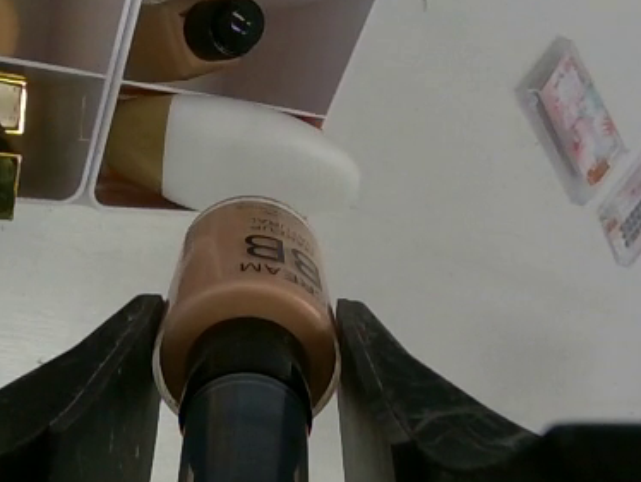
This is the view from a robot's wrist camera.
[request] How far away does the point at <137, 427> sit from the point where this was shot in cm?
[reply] 8.3
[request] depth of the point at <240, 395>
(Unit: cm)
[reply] 10.5
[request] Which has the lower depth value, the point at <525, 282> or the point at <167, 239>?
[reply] point at <167, 239>
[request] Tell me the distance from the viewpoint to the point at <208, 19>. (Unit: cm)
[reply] 25.0
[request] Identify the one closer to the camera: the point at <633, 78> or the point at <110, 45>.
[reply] point at <110, 45>
